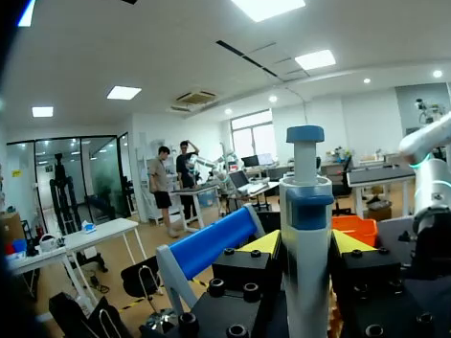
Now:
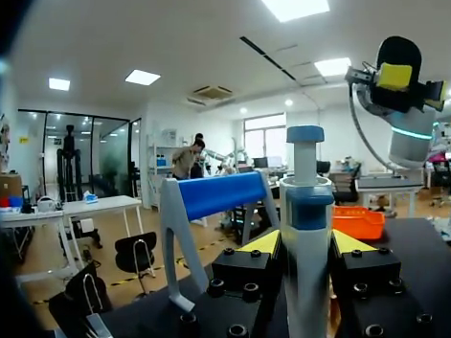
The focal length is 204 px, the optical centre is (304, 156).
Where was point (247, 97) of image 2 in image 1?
[231, 98]
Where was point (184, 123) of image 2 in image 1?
[171, 131]
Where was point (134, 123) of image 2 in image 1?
[122, 137]
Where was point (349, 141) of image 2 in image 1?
[337, 131]
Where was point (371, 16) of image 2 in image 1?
[349, 7]
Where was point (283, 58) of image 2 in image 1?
[263, 57]
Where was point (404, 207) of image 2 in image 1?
[398, 193]
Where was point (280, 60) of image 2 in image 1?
[259, 59]
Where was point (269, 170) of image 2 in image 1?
[261, 168]
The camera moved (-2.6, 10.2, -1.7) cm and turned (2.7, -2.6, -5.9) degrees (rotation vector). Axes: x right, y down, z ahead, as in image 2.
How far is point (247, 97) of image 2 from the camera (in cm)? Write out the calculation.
Same point in image 1: (231, 98)
Lens distortion: too large to triangulate
Depth by eye ≈ 466.6 cm
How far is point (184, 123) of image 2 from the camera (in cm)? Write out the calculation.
Same point in image 1: (171, 131)
Lens distortion: too large to triangulate
Depth by eye ≈ 463.3 cm
